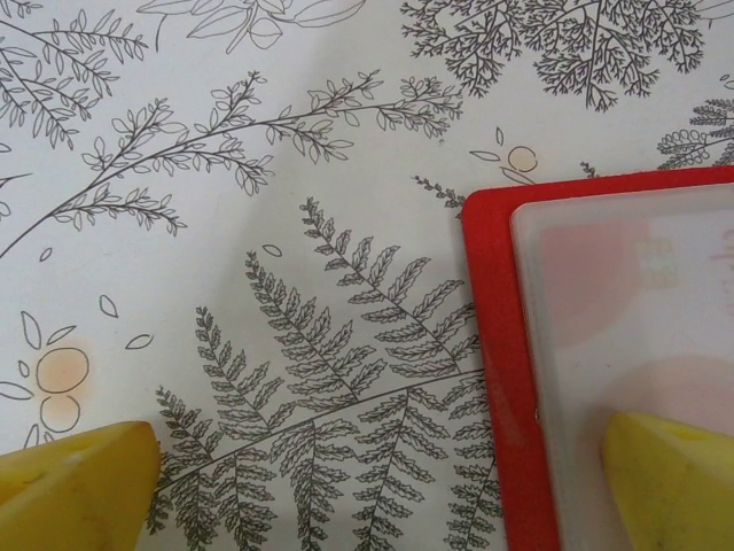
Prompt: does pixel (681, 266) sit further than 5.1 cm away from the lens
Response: yes

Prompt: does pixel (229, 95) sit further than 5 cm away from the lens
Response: yes

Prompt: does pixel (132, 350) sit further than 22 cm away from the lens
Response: no

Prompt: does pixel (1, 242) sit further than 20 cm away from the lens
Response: no

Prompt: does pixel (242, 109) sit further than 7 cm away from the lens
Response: yes

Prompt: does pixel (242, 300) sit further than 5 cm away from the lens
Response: yes

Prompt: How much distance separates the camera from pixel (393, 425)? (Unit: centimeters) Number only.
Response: 10

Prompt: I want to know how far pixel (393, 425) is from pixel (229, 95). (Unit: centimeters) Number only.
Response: 10

